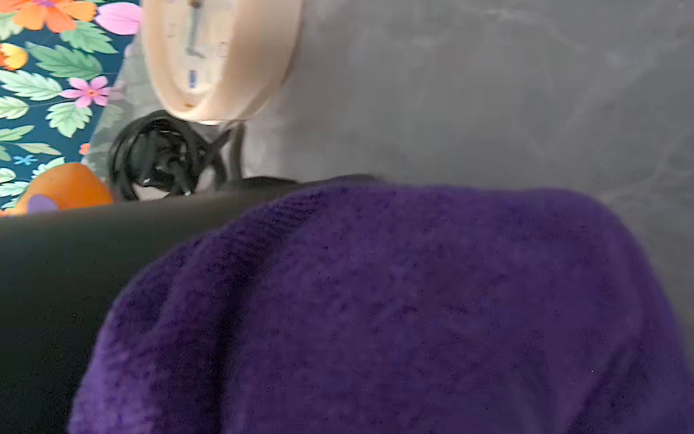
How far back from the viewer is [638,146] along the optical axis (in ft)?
0.453

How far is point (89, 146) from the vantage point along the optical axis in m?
0.579

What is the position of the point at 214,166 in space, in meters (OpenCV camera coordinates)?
(-0.084, -0.030, 0.279)

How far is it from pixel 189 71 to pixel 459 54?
0.540 feet

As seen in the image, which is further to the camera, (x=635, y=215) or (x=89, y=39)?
(x=89, y=39)

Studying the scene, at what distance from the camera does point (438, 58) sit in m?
0.178

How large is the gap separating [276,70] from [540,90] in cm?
13.3

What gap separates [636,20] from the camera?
13.6 cm

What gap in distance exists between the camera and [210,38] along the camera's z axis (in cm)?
24.2

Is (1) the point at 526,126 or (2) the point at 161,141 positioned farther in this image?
(2) the point at 161,141

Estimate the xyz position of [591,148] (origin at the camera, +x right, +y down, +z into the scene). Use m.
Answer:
(0.069, -0.019, 0.146)

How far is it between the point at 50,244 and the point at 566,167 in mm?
147

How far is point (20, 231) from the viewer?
0.104 metres

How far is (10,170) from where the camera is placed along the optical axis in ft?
1.911

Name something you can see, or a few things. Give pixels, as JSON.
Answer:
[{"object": "purple cloth", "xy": [420, 372]}]

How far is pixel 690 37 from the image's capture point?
0.421 ft

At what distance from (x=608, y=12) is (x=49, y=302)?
160mm

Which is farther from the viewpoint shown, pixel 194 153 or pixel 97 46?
pixel 97 46
